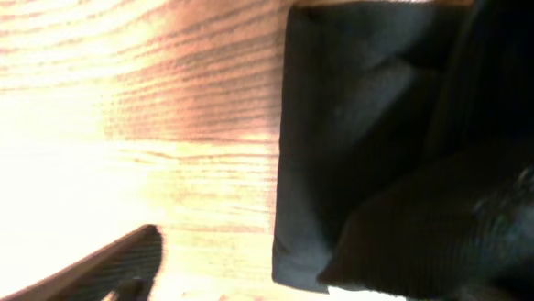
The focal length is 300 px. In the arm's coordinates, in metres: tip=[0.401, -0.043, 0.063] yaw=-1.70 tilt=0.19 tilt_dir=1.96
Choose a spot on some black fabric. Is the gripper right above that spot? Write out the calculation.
Black fabric: pixel (419, 81)
Spot straight below the gripper: (312, 147)
Offset right in the image ≈ 0.043 m
Offset up in the image ≈ 0.035 m
Image right, in the arm's axes = (cos(yaw), sin(yaw)) = (cos(-1.70), sin(-1.70)) = (-0.129, -0.992)
Image up, in the arm's axes = (-sin(yaw), cos(yaw)) = (0.992, -0.129)
Move = offset right × image right + offset up × image up = 0.043 × (-0.129, -0.992) + 0.035 × (0.992, -0.129) = (0.029, -0.047) m
Target = tip + move = (0.401, -0.043) + (0.029, -0.047) = (0.430, -0.090) m
Length of the move = √(0.029² + (-0.047)²) = 0.055 m
Lined up (within 0.02 m)? 0.055 ≥ 0.02, so no
